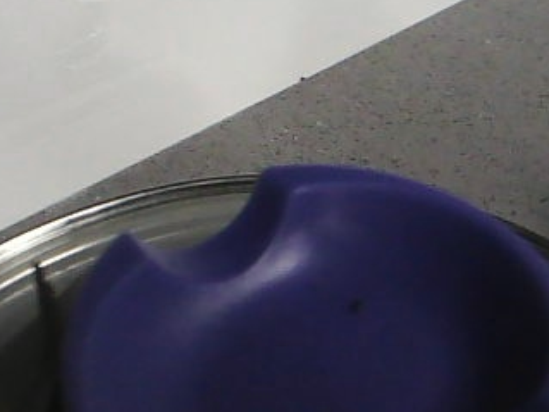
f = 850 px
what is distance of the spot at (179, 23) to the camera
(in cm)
The depth is 42.4 centimeters.

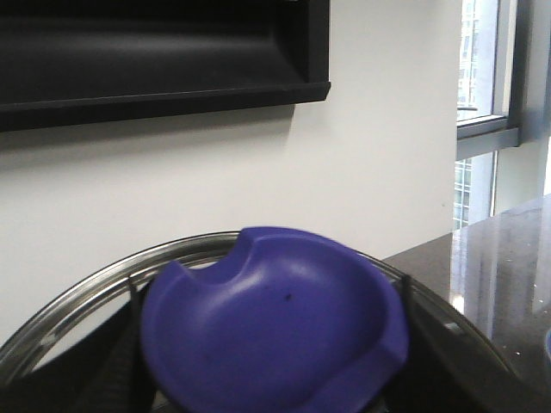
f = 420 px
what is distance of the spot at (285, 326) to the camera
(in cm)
The depth is 9.1 centimeters.

